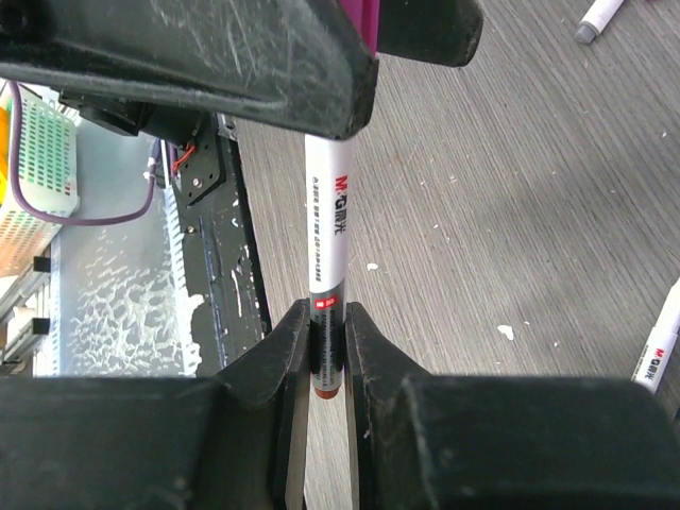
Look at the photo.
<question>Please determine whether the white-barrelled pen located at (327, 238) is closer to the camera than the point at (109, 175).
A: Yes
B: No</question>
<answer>A</answer>
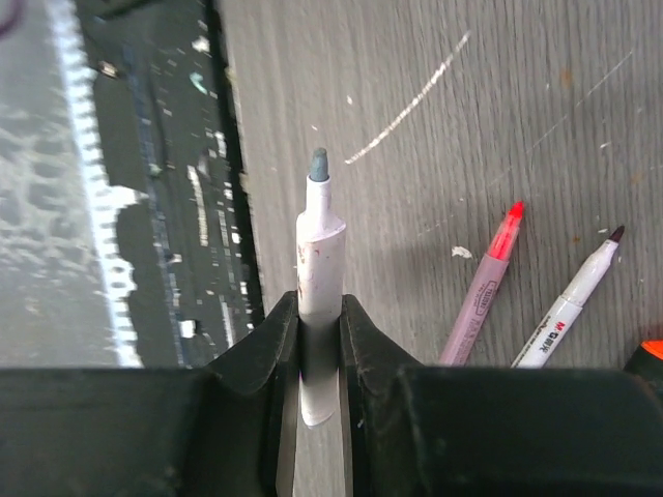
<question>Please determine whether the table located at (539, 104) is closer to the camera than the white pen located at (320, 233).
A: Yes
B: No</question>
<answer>B</answer>
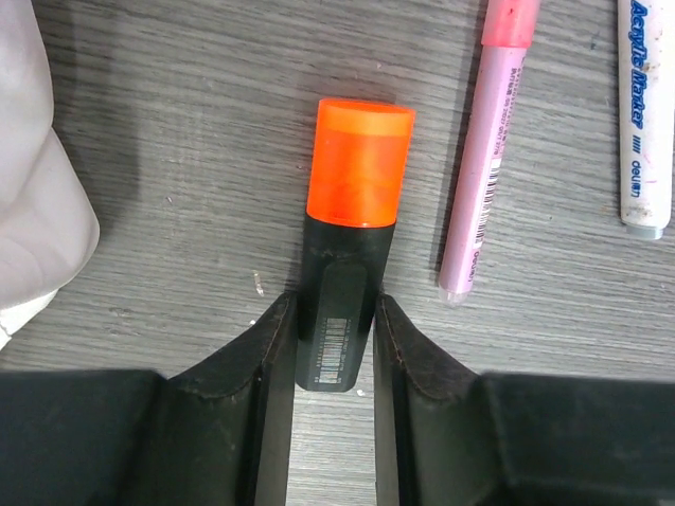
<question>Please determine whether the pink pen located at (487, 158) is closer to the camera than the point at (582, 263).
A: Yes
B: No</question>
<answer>A</answer>
